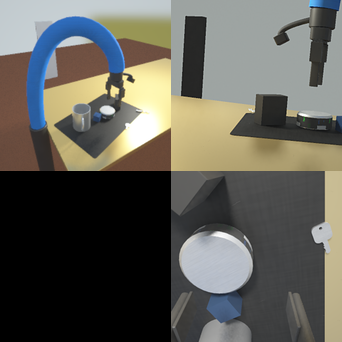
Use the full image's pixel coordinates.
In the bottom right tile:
Seen from the wrist camera, the key at (322,234) sits off the gripper axis vertically, at 1.7 cm up.
The lateral correction needed for the key at (322,234) is to the right.
